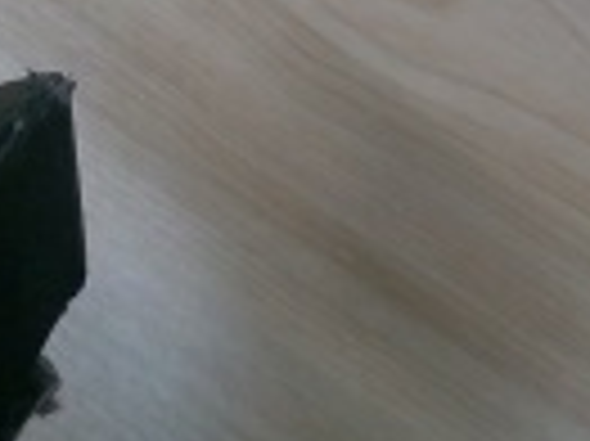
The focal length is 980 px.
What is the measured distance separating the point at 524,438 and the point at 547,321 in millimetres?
19

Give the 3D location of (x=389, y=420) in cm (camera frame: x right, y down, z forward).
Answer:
(1.5, 3.0, 15.5)

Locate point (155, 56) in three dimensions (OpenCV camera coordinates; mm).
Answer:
(-21, -25, 149)

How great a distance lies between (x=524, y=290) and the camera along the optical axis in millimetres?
151

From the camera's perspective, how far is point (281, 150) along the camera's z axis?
0.150 meters

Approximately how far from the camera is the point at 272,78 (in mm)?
148

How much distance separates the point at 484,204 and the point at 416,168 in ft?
0.039

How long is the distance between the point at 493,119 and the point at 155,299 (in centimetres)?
5.8

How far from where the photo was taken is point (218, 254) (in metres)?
0.153

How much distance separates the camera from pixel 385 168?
15.0 centimetres

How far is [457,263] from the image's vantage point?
0.496 feet

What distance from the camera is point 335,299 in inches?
6.02

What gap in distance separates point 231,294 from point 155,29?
1.66 inches

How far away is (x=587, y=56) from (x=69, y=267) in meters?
0.086

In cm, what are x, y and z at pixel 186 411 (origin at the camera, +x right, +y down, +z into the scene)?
(-1.6, 2.9, 15.6)

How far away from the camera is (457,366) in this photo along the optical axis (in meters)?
0.153

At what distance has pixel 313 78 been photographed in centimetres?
14.8

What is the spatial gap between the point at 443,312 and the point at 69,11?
0.073m
